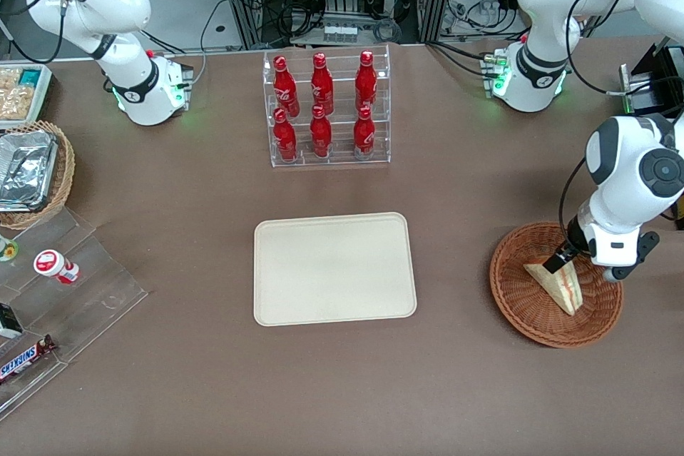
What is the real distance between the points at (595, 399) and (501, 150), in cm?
63.2
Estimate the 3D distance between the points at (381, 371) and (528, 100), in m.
0.81
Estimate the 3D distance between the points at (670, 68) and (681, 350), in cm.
68.5
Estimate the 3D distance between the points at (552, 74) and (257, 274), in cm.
87.4
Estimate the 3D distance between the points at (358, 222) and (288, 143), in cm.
26.4
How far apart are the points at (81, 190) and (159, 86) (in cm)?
34.4
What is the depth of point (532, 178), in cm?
119.5
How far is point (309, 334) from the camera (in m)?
1.07
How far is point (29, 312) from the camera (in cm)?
110.9
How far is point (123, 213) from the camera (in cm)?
120.7
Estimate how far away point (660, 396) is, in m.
0.98
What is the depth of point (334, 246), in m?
1.14
